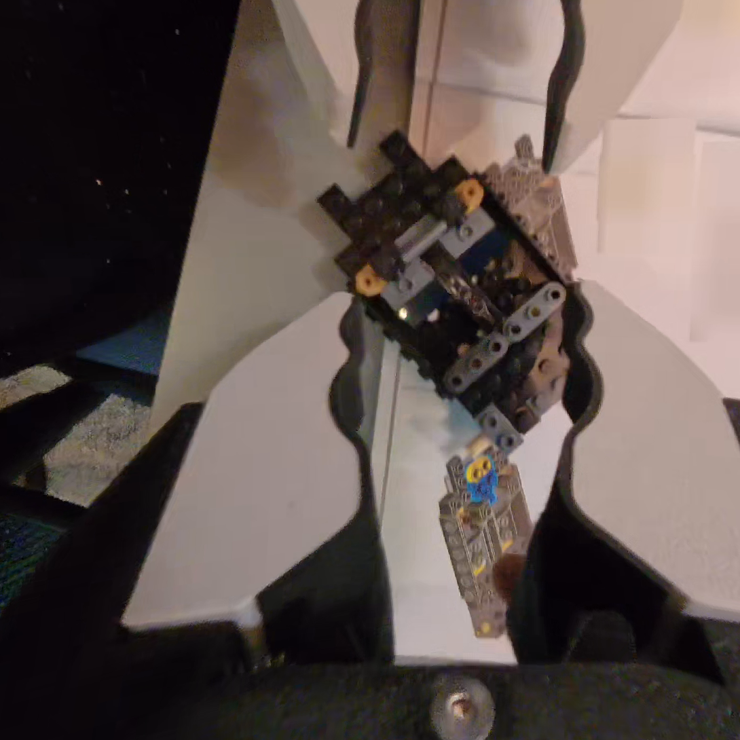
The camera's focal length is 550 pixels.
Q1. Where along the depth axis is the point at (726, 120), counting from the camera?
A1. About 15.3 cm

Q2. Give the depth of the point at (54, 67) relative to the camera.
A2. About 18.5 cm

Q3. The point at (496, 144): less than 9 cm from camera?
A3. No

Q4. Judging by depth only, is the point at (659, 404) nearer to the viewer than the point at (330, 362)?
A4. Yes

Q5. i need the depth for the point at (263, 551)
A5. About 7.3 cm

